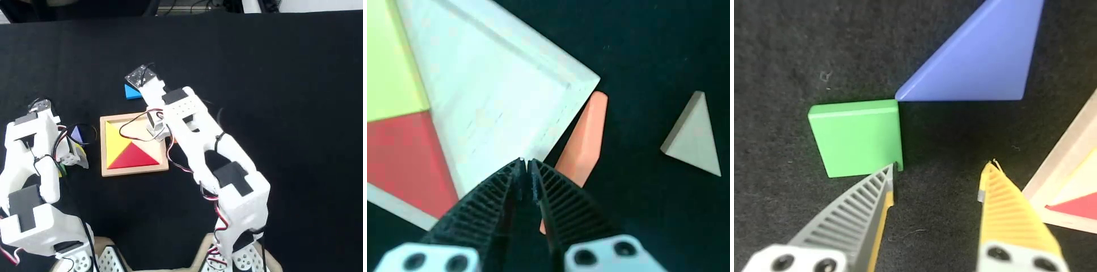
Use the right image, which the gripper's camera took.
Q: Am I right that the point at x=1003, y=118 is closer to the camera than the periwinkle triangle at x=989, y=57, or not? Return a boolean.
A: false
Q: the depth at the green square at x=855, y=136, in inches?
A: approximately 4.3in
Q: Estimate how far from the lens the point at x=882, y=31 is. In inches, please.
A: approximately 3.6in
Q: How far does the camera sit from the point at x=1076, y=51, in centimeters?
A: approximately 9.4cm
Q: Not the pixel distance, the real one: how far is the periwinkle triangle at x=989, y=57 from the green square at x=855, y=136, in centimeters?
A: approximately 6.0cm
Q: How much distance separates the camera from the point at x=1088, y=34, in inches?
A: approximately 3.6in
